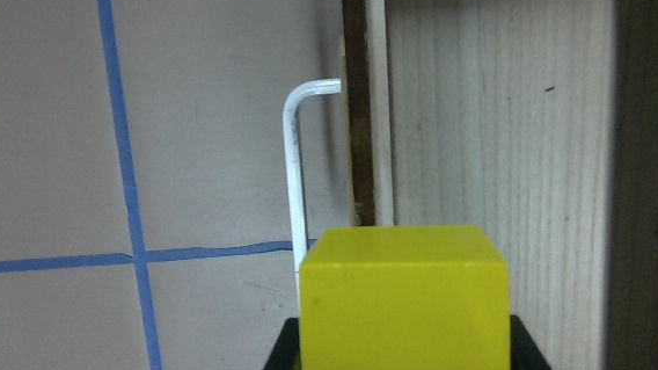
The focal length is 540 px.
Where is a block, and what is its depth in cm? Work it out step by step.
Pixel: (404, 305)
Edge pixels: (300, 327), (507, 327)
Span in pixels = 507 - 300 = 207 px
Physical span ≈ 4.9 cm
Depth = focal length * physical span / span in pixels = 540 * 4.9 / 207 = 12.8 cm
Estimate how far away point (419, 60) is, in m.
0.293
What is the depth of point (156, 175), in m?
0.425
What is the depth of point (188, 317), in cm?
45.0
